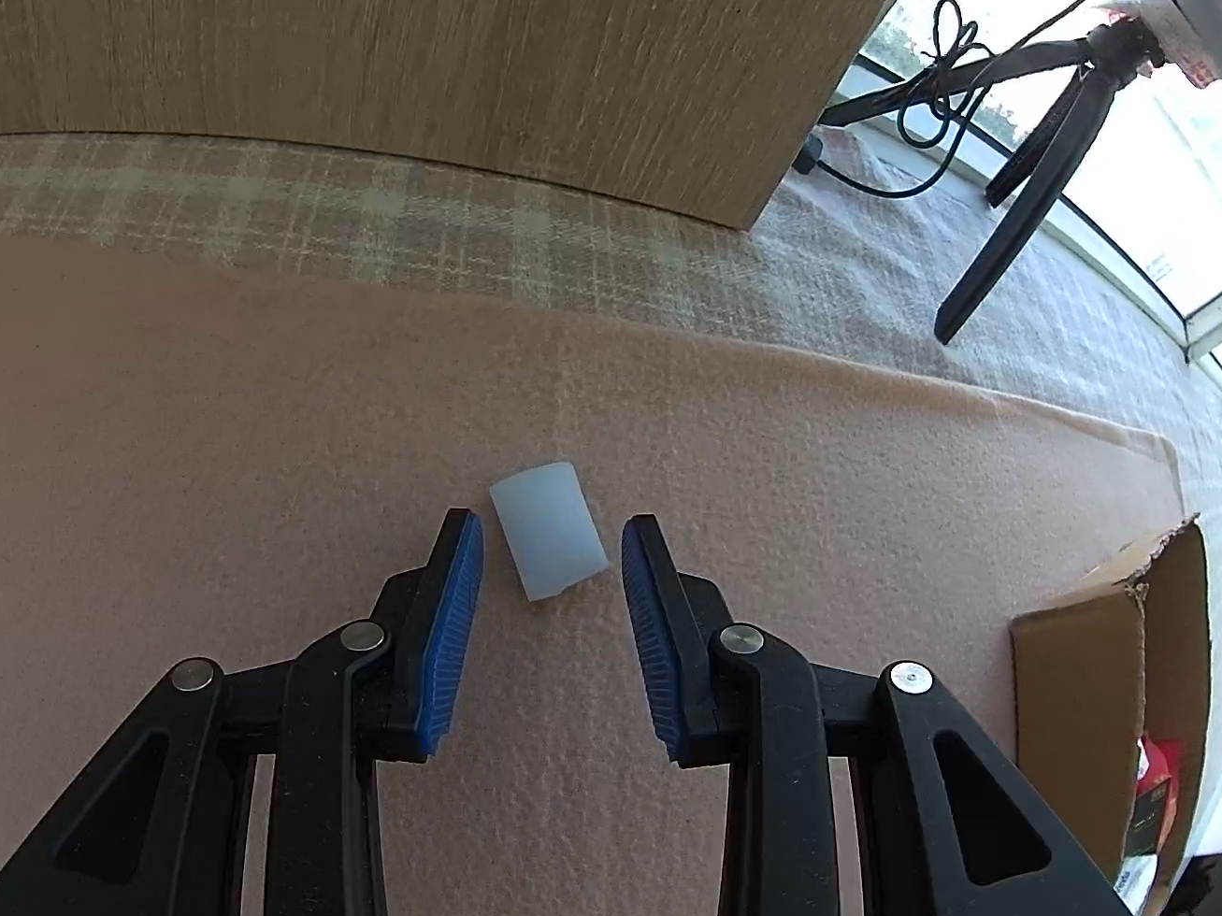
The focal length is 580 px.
Q: What's the grasp width for the small white cylinder, in metres? Digits only.
A: 0.020
Q: Okay, and how long is the small white cylinder, in metres? Digits only.
A: 0.029
Q: At what distance from the camera does the small white cylinder appear, in metres? Digits only.
A: 0.126
